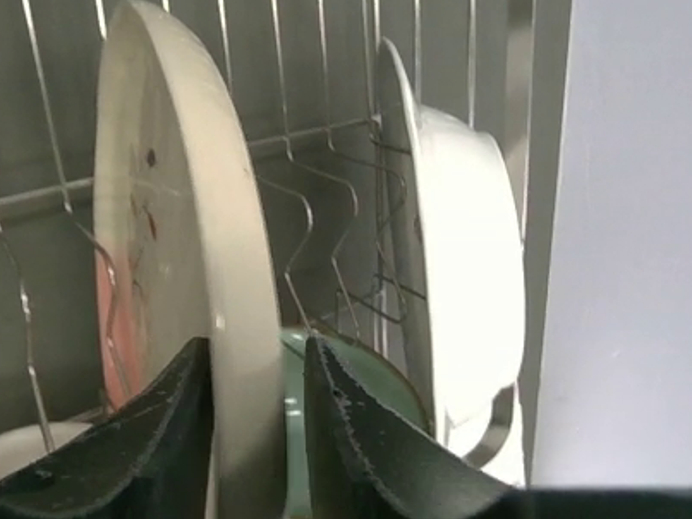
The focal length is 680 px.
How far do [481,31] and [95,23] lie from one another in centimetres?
28.1

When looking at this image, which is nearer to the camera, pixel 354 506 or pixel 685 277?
pixel 354 506

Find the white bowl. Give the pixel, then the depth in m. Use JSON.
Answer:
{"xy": [466, 258], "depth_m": 0.249}

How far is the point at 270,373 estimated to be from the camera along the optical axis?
5.04 inches

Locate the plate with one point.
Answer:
(174, 189)

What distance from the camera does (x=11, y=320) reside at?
29.2cm

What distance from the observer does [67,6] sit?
280mm

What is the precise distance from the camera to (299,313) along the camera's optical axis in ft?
1.301

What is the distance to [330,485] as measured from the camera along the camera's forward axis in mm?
93

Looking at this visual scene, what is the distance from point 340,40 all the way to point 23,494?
14.01 inches

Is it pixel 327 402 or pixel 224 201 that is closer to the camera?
pixel 327 402

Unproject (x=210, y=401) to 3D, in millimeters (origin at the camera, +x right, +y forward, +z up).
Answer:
(-26, 128, -27)

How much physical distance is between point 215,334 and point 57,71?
0.211 metres

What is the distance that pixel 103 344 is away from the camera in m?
0.314

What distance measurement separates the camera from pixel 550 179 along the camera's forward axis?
22.96 inches

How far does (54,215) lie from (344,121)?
0.179m

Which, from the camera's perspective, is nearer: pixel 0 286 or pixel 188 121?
pixel 188 121

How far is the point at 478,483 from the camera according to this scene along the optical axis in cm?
7.6

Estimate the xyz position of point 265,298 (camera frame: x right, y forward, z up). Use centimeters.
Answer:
(-1.6, 12.9, -0.7)
